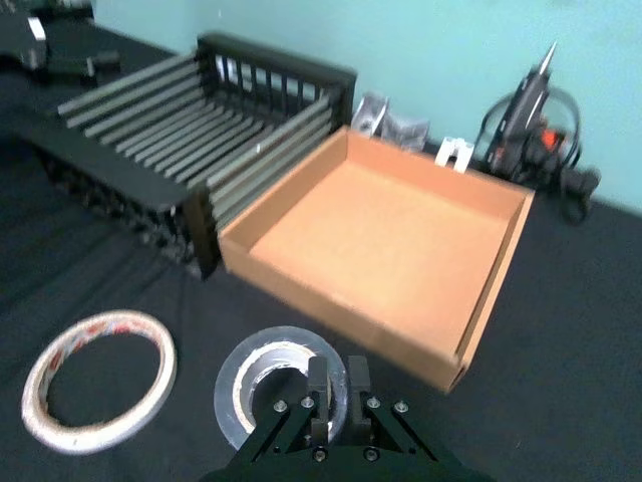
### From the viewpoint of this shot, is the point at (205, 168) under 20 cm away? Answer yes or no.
no

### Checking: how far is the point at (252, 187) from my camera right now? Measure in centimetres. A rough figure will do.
34 cm

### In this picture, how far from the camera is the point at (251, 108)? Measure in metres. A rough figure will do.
0.50 m

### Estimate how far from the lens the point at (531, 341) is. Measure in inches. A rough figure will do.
12 in

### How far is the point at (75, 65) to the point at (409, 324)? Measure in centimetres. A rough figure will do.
36 cm

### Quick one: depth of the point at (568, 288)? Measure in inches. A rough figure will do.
13 in

